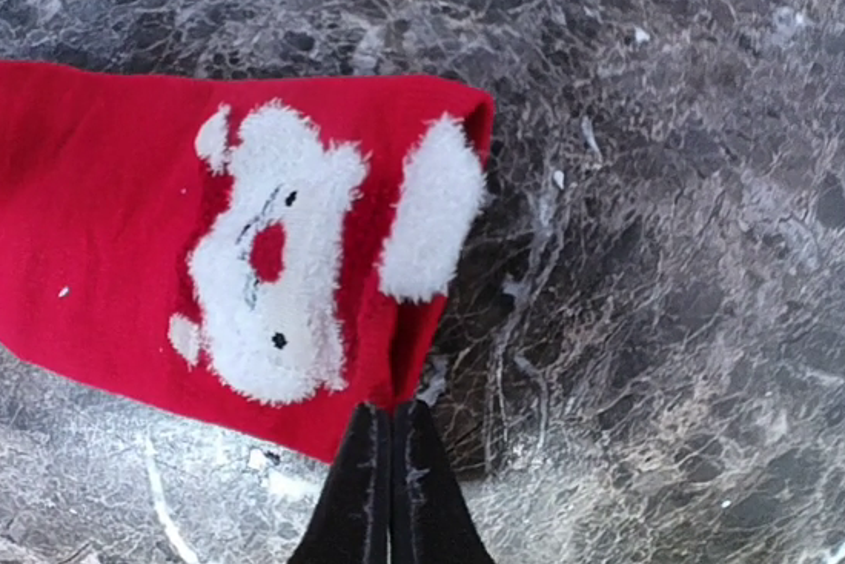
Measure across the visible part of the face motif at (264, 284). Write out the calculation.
Actual size ≈ 6.4 cm
Edges: (252, 398), (285, 106)
Apparent size = √((285 - 252)² + (398 - 106)²) = 294 px
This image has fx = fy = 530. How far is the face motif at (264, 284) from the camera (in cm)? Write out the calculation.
Distance = focal length × actual size / apparent size = 530 × 6.4 / 294 = 11.5 cm
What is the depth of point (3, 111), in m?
0.116
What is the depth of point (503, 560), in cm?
12.4
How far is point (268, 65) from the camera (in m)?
0.120
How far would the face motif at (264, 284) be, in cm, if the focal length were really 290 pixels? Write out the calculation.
Distance = focal length × actual size / apparent size = 290 × 6.4 / 294 = 6.3 cm
